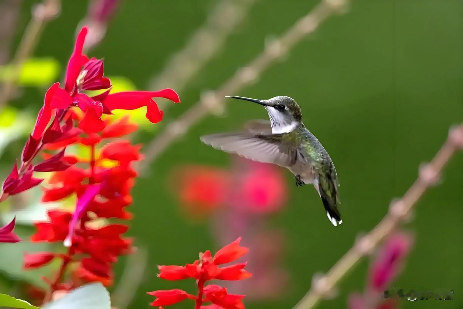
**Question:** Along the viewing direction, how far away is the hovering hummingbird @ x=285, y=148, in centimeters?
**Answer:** 36.7 cm

